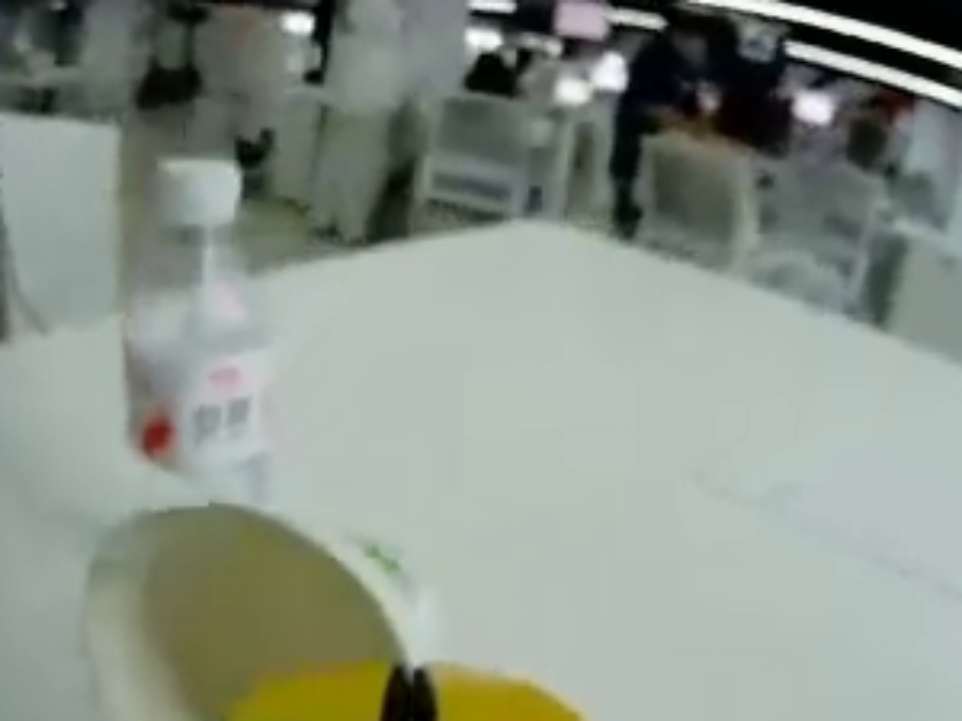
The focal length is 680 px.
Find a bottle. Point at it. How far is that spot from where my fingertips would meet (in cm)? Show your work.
Where the fingertips would meet: pixel (453, 641), depth ≈ 12.8 cm
Bottle: pixel (194, 344), depth ≈ 23.6 cm
Ahead = object depth - fingertip depth = 23.6 - 12.8 = 10.8 cm
Right of the fingertips ≈ -8.4 cm
Down from the fingertips ≈ -6.3 cm
Straight-line distance = √(ahead² + right² + down²) = √(10.8² + (-8.4)² + (-6.3)²) = 15.1 cm
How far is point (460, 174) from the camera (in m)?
2.859
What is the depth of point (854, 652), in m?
0.262
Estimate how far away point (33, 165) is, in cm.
166.1
